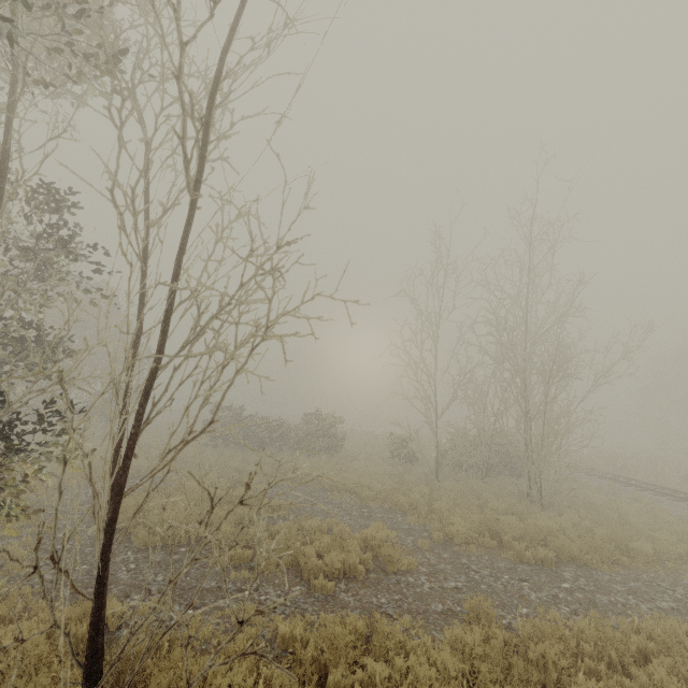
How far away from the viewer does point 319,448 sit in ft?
85.6

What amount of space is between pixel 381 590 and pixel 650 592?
700 cm

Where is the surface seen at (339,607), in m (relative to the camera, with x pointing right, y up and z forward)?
(-0.10, -5.44, 7.09)

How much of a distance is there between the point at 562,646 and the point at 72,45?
1223 cm

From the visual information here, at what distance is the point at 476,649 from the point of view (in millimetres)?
5488

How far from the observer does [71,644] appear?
11.5 ft

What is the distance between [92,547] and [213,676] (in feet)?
20.8

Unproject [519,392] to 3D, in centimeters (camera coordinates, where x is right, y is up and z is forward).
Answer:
(865, -241, 1694)

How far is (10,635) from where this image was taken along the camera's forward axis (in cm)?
517

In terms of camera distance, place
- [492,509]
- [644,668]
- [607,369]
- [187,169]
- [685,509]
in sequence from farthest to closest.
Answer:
[607,369]
[685,509]
[492,509]
[644,668]
[187,169]

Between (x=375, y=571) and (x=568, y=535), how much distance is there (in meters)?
7.68

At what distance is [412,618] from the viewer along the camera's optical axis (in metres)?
6.91

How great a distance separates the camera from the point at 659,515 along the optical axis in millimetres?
14617

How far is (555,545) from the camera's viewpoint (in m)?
10.4

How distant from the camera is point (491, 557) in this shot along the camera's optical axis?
33.4ft

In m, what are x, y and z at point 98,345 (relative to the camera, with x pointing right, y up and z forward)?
(-5.28, -0.03, 7.39)

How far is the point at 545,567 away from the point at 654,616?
2.56 m

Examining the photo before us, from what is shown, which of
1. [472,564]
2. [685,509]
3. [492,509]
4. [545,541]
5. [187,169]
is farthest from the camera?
[685,509]

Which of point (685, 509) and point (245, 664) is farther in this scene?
point (685, 509)

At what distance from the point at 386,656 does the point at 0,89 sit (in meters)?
14.4

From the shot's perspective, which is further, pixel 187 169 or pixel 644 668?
pixel 644 668

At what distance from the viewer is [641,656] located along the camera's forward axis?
6070mm

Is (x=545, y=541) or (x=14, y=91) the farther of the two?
(x=545, y=541)
